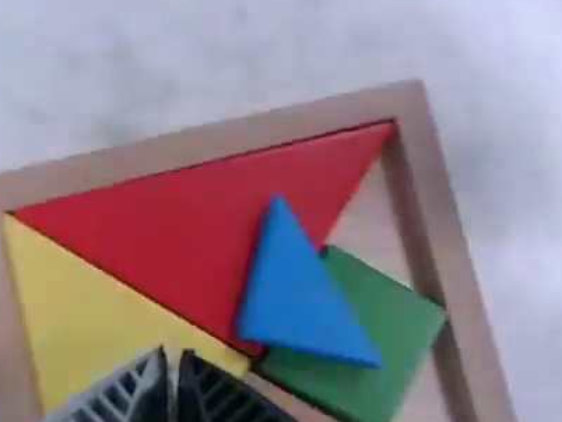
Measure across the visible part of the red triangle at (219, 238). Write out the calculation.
Real size ~ 4.5 cm
Opposite edges: (202, 163), (246, 353)
Size in pixels = sqrt((246 - 202)**2 + (353 - 163)**2) = 195 px
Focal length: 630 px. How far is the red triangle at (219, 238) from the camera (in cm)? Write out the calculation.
Distance from the camera = focal length * real size / size in pixels = 630 * 4.5 / 195 = 14.5 cm
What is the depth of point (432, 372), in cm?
15.4
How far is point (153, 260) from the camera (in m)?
0.14
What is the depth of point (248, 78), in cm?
16.0
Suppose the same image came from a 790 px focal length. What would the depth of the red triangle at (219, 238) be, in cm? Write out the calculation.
Distance from the camera = focal length * real size / size in pixels = 790 * 4.5 / 195 = 18.2 cm
